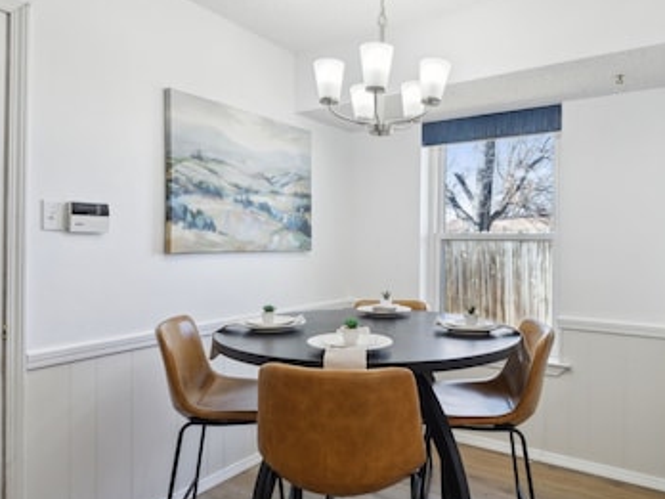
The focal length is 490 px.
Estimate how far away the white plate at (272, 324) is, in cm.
208.6
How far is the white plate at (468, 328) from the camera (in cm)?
198.7
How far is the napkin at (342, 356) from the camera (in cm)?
152.1
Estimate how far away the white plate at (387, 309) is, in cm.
248.2
